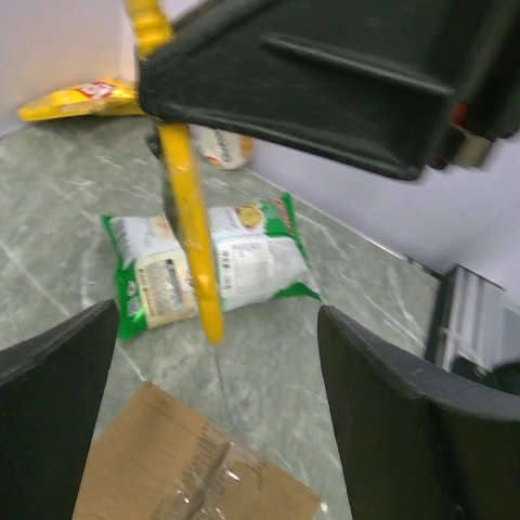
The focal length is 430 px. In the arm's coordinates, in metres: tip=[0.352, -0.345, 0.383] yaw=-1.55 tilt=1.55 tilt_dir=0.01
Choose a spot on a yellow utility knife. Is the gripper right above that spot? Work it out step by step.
Yellow utility knife: at (153, 29)
Going straight down, the gripper lands at: (215, 313)
Error right in the image: about -0.033 m
Error up in the image: about 0.031 m
Image right, in the arm's axes = (cos(yaw), sin(yaw)) = (cos(-1.55), sin(-1.55)) = (0.021, -1.000)
Image up, in the arm's axes = (-sin(yaw), cos(yaw)) = (1.000, 0.021)
Move = error right * image right + error up * image up = -0.033 * (0.021, -1.000) + 0.031 * (1.000, 0.021) = (0.030, 0.034) m
Goal = tip + move = (0.352, -0.345) + (0.030, 0.034) = (0.382, -0.311) m
Length of the move = sqrt(0.030^2 + 0.034^2) = 0.045 m
Lined up (within 0.02 m)? 0.045 >= 0.02, so no
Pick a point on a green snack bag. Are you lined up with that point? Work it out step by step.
Green snack bag: at (259, 248)
Going straight down, the gripper lands at: (215, 313)
Error right in the image: about 0.101 m
Error up in the image: about 0.265 m
Image right, in the arm's axes = (cos(yaw), sin(yaw)) = (cos(-1.55), sin(-1.55)) = (0.021, -1.000)
Image up, in the arm's axes = (-sin(yaw), cos(yaw)) = (1.000, 0.021)
Move = error right * image right + error up * image up = 0.101 * (0.021, -1.000) + 0.265 * (1.000, 0.021) = (0.267, -0.095) m
Goal = tip + move = (0.352, -0.345) + (0.267, -0.095) = (0.619, -0.440) m
Length of the move = sqrt(0.267^2 + (-0.095)^2) = 0.283 m
Lined up (within 0.02 m)? 0.283 >= 0.02, so no
